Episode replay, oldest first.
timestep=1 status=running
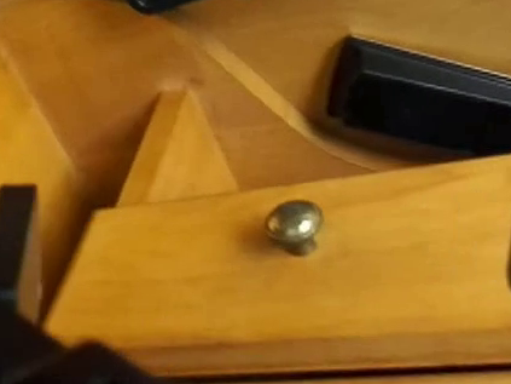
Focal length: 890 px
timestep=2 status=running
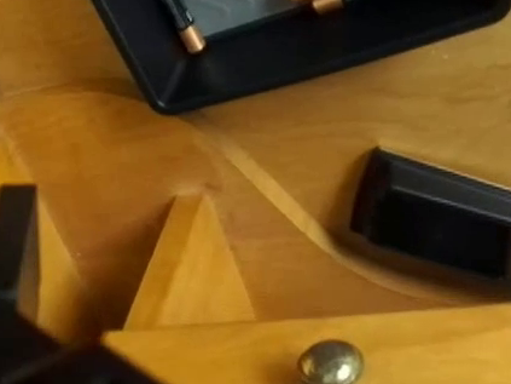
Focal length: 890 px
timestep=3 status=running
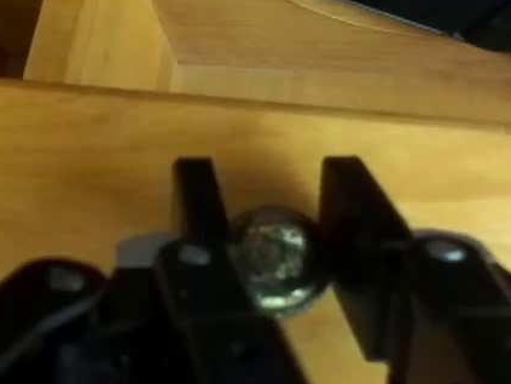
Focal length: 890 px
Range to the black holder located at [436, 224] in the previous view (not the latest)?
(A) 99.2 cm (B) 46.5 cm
B

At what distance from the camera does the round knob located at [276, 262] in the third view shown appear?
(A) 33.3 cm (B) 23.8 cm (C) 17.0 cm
C

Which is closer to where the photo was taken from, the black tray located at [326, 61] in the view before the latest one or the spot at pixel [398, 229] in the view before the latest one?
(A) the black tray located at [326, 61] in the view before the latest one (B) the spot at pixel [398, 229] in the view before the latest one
A

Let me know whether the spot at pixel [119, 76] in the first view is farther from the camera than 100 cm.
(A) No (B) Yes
A

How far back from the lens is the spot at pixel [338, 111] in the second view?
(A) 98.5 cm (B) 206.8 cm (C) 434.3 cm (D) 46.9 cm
D

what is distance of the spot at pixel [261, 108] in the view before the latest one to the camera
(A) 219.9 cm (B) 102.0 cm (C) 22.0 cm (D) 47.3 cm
D

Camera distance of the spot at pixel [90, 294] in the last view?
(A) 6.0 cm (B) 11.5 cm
B

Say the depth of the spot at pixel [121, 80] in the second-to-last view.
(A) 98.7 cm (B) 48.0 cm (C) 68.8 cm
B

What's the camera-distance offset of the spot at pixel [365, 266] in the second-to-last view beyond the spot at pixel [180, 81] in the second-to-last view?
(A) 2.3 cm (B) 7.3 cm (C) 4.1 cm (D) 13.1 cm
B

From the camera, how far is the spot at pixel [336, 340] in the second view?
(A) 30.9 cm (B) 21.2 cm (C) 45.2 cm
A

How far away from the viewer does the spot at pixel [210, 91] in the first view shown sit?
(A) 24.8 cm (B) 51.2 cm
B

